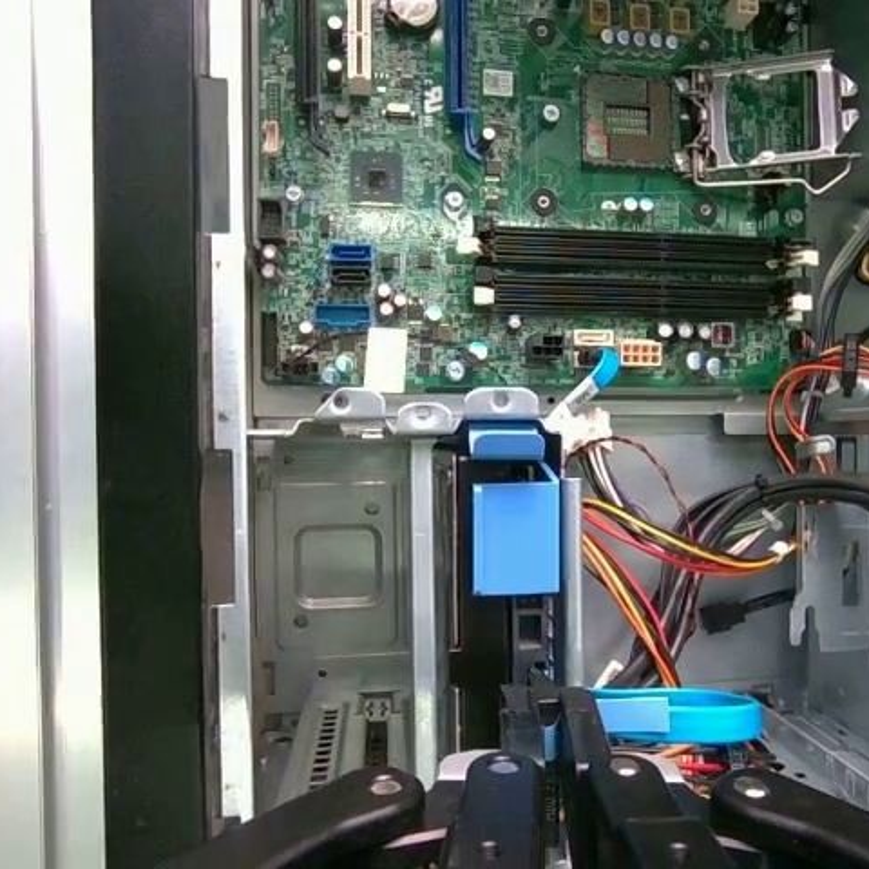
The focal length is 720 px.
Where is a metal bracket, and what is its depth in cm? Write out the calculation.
Location: (712, 158)
Edge pixels: (704, 125), (857, 122)
Span in pixels = √((857 − 704)² + (125 − 122)²) = 153 px
Physical span ≈ 6.4 cm
Distance = focal length × physical span ÷ span in pixels = 720 × 6.4 ÷ 153 = 30.1 cm
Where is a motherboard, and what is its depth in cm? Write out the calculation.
Location: (484, 212)
Edge pixels: (259, 196), (802, 196)
Span in pixels = 802 − 259 = 543 px
Physical span ≈ 24.0 cm
Distance = focal length × physical span ÷ span in pixels = 720 × 24.0 ÷ 543 = 31.8 cm
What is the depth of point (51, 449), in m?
0.297
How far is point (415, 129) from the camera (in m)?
0.303
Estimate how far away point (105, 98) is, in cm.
13.7
